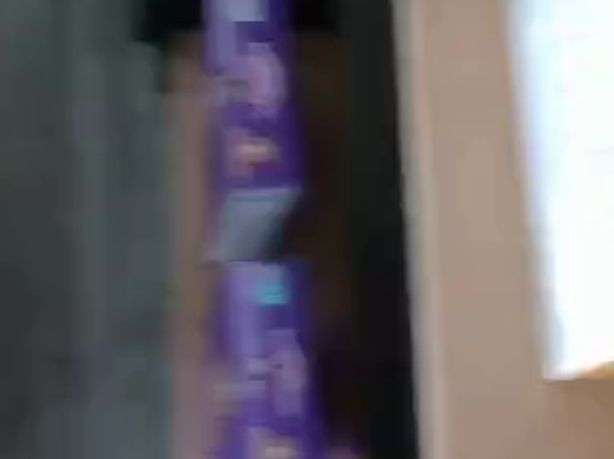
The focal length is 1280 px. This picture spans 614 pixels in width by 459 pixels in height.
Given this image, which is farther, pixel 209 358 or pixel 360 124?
pixel 209 358

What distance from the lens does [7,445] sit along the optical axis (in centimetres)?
98.7

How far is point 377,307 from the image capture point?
0.35 meters

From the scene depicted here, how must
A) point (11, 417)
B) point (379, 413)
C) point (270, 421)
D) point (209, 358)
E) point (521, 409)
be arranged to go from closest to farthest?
point (521, 409), point (379, 413), point (270, 421), point (209, 358), point (11, 417)

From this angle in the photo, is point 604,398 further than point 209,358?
No

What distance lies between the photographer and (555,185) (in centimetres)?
30.1

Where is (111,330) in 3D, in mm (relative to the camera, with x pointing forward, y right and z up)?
(1025, -152, -78)

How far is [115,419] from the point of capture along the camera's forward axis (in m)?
1.01

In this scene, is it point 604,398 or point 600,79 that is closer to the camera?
point 600,79

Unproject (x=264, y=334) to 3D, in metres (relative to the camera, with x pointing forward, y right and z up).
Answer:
(0.755, -0.025, -0.061)

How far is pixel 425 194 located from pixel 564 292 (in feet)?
0.14

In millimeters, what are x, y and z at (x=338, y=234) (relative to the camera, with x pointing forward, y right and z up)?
(1005, 25, -4)

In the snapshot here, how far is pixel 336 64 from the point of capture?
104.6 centimetres

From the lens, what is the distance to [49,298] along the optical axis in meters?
1.02

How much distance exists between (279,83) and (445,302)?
19.77 inches

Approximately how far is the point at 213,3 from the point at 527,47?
513 mm

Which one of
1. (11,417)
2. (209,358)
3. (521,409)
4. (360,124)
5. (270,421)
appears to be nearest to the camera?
(521,409)

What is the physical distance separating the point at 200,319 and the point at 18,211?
0.18 m

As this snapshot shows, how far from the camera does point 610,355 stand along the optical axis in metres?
0.28

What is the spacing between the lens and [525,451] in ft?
1.00

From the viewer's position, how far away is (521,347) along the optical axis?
0.31m

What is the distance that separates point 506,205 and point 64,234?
761 millimetres

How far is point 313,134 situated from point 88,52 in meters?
0.21
